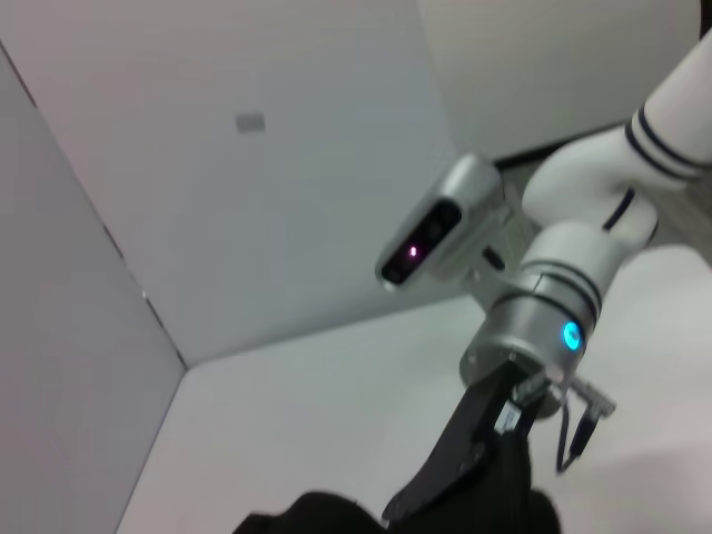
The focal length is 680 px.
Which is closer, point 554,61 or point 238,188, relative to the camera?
point 238,188

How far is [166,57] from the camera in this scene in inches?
26.82

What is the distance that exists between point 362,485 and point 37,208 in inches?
15.85

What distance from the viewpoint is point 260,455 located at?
2.143ft

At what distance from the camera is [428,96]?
0.697 m

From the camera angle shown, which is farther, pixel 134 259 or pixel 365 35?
pixel 134 259

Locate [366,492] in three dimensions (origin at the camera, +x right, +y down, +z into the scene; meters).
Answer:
(0.015, 0.185, 0.566)

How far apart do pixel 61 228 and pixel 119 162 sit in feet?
0.315

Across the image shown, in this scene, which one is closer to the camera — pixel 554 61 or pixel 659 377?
pixel 659 377

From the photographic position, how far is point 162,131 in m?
0.717

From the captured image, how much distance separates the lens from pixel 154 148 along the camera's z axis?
0.726m

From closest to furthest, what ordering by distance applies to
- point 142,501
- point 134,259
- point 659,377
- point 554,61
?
point 659,377 → point 142,501 → point 134,259 → point 554,61

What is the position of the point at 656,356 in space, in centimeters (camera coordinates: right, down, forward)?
(26.2, 7.4, 58.3)

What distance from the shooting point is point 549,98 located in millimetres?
1797

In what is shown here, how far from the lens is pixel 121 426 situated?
696mm

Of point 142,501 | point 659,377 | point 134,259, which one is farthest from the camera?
point 134,259

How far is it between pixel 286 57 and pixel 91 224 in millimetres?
279

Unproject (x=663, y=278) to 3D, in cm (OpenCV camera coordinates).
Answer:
(30.8, 0.8, 67.0)

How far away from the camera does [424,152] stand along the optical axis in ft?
2.376

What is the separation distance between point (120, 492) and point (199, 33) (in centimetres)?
45.4

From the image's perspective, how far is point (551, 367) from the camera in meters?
0.362

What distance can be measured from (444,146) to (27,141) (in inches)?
16.53

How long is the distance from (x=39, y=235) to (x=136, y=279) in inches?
6.41
